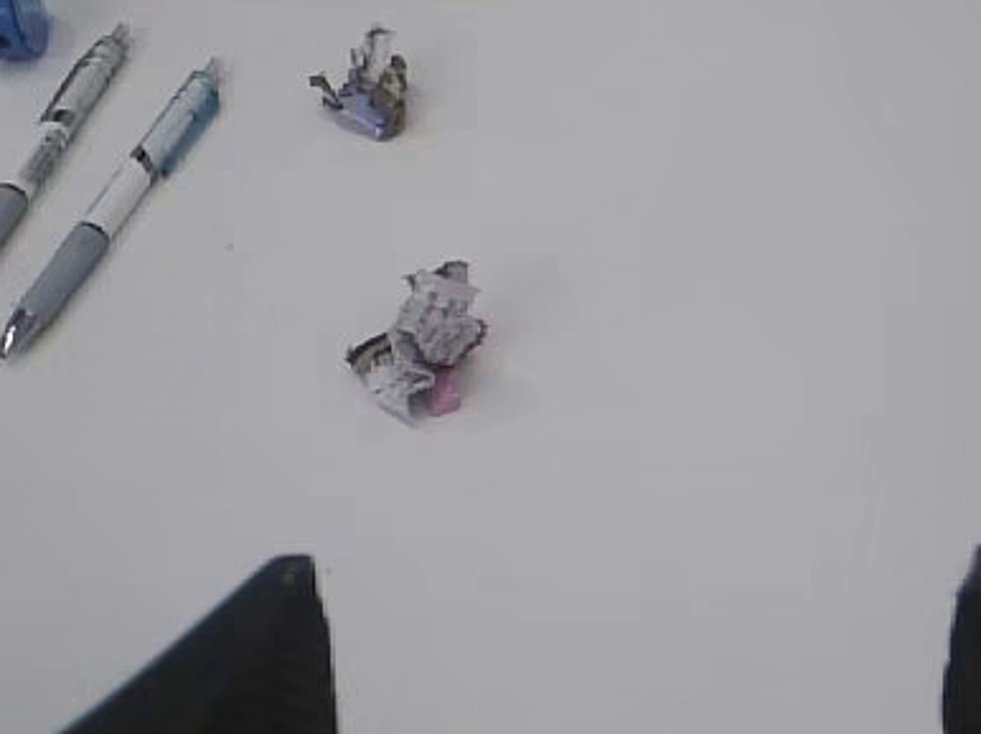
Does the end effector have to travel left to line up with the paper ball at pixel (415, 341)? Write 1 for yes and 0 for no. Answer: 1
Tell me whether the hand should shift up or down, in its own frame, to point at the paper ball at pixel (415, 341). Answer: down
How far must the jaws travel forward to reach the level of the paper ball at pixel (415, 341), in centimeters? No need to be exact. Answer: 25
